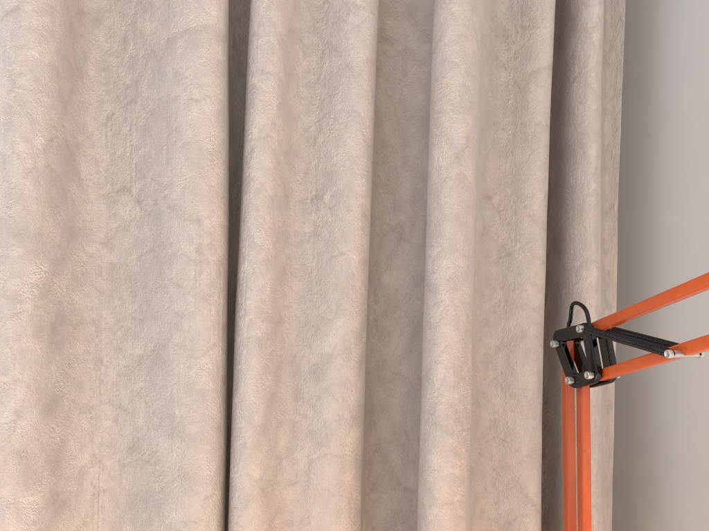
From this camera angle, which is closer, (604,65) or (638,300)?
(604,65)

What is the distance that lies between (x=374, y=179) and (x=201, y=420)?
0.31 m

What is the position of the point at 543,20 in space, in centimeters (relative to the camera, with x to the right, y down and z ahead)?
(20, -26, 65)

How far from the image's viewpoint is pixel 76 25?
562mm

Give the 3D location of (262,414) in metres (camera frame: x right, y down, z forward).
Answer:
(-0.09, 0.14, 0.58)

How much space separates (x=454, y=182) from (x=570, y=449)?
261 mm

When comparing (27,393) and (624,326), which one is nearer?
(27,393)

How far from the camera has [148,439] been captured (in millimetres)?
580

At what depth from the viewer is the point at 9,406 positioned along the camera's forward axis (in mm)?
507

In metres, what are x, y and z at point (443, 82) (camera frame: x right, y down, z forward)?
(0.09, -0.18, 0.59)

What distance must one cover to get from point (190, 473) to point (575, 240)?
453 millimetres

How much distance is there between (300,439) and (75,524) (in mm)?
218

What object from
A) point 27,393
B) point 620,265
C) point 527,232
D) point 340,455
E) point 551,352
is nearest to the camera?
point 27,393

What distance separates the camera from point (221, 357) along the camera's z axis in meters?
0.58

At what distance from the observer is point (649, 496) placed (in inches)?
27.4

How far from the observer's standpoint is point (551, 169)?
709mm

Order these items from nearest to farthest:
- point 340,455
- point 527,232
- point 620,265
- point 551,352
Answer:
point 340,455 < point 527,232 < point 551,352 < point 620,265

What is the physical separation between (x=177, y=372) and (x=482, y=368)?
0.31 m

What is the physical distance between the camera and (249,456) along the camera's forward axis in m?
0.58

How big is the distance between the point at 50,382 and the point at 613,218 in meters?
0.58

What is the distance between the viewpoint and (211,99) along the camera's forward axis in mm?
563

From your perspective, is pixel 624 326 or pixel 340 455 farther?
pixel 624 326

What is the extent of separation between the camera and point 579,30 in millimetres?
658
